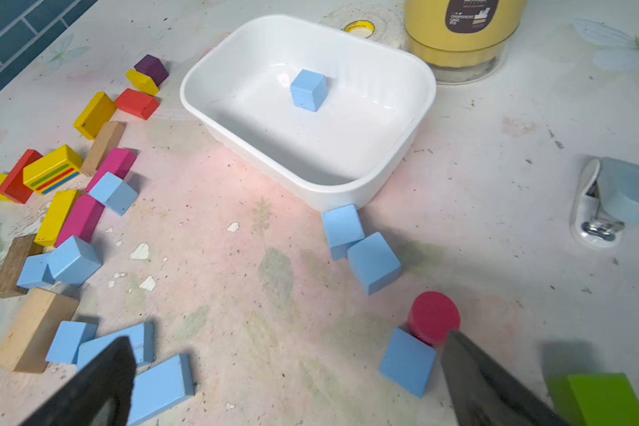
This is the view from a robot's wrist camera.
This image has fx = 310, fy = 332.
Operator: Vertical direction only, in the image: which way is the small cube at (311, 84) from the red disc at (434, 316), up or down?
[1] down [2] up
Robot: [2]
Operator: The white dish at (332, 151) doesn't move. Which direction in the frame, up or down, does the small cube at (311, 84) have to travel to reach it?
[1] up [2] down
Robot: [2]
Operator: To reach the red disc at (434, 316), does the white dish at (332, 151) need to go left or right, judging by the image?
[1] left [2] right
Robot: [2]
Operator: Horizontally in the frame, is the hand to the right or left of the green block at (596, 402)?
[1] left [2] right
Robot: [1]
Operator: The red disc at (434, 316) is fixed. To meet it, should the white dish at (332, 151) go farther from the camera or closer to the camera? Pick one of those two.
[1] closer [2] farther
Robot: [1]
